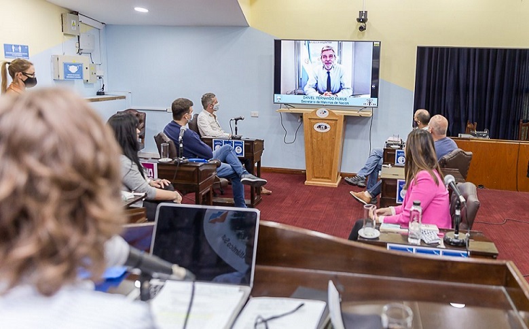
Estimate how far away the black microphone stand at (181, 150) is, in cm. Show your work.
Endpoints: (180, 132), (184, 163)
Physical size ≈ 28.6 cm
Size in the image = √((184 − 180)² + (163 − 132)²) = 31 px
Focal length ≈ 490 px
Distance = focal length × physical size / size in the image = 490 × 28.6 / 31 = 452.1 cm
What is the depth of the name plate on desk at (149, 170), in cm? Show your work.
Endpoints: (149, 161), (149, 179)
Physical size ≈ 15.0 cm
Size in the image = 179 − 161 = 18 px
Distance = focal length × physical size / size in the image = 490 × 15.0 / 18 = 408.3 cm
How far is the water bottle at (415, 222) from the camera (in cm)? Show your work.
Endpoints: (415, 200), (414, 244)
Physical size ≈ 20.2 cm
Size in the image = √((415 − 414)² + (244 − 200)²) = 44 px
Distance = focal length × physical size / size in the image = 490 × 20.2 / 44 = 225.0 cm
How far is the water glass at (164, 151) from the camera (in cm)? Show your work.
Endpoints: (164, 142), (164, 158)
Physical size ≈ 14.5 cm
Size in the image = 158 − 142 = 16 px
Distance = focal length × physical size / size in the image = 490 × 14.5 / 16 = 444.1 cm
